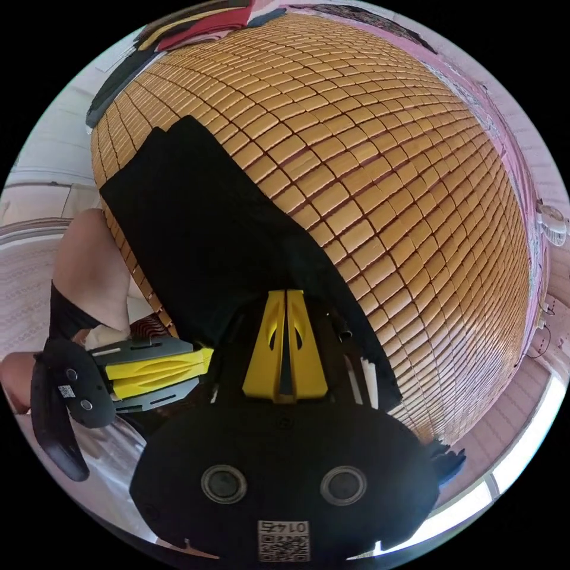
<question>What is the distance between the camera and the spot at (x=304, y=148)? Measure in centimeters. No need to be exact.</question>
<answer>~15 cm.</answer>
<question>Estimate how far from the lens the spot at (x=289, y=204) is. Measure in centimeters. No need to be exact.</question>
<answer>~17 cm.</answer>
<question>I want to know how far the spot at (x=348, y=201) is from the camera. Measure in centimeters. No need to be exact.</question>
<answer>~16 cm.</answer>
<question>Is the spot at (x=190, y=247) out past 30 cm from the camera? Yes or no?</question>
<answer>No.</answer>
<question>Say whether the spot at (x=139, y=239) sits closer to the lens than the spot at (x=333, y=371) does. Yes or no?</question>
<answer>No.</answer>
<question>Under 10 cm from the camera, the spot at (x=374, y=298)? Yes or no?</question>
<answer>No.</answer>
